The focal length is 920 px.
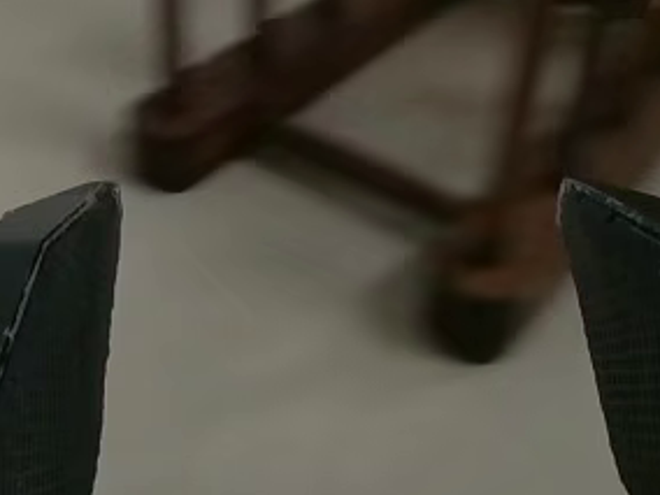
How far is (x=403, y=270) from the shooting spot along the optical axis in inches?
9.12

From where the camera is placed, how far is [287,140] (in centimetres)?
25.5

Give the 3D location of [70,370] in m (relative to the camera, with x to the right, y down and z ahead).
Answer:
(-0.023, 0.011, 0.082)

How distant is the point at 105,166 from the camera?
255 millimetres

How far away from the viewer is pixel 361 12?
0.996 ft

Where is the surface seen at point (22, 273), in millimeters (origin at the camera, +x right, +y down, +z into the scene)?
(-25, 2, 73)

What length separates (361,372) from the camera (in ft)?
0.674

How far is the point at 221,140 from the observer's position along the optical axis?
253mm

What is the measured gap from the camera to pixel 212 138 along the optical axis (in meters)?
0.248

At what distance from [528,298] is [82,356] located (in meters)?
0.140

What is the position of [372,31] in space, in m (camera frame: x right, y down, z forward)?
(0.015, -0.073, 0.306)

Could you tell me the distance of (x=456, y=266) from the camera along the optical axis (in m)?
0.207

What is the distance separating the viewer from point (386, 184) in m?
0.241
